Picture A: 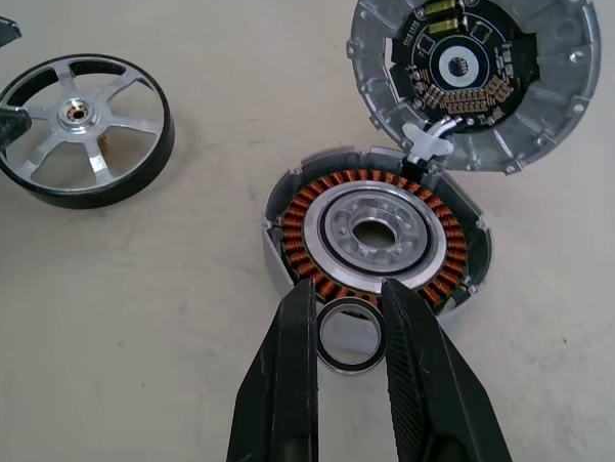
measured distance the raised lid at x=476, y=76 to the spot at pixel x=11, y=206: 211 millimeters.
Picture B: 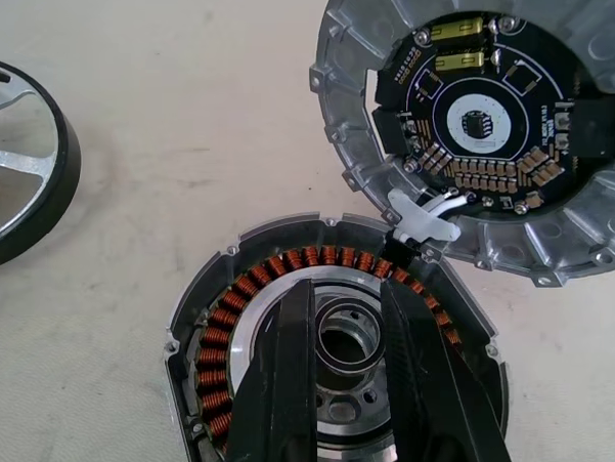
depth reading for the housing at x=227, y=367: 106 millimeters.
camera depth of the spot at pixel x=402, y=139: 111 millimeters.
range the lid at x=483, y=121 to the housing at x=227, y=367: 89 millimeters.
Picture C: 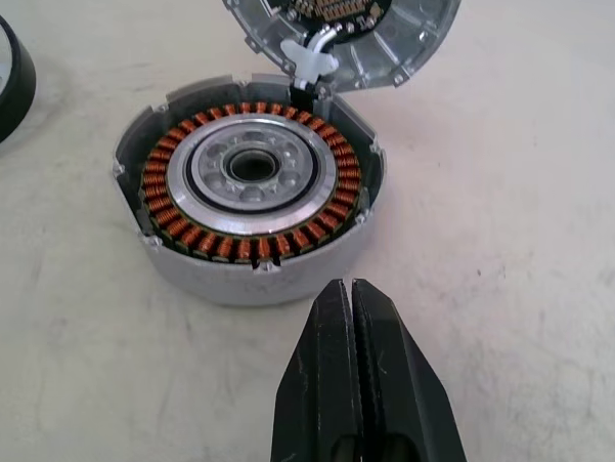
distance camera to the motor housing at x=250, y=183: 133 millimeters.
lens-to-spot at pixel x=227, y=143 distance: 144 millimeters.
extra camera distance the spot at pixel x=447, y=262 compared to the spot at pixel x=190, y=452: 43 millimeters.
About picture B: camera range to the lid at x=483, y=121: 94 millimeters.
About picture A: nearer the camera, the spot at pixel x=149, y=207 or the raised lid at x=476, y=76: The raised lid at x=476, y=76.
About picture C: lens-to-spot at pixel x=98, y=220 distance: 149 millimeters.
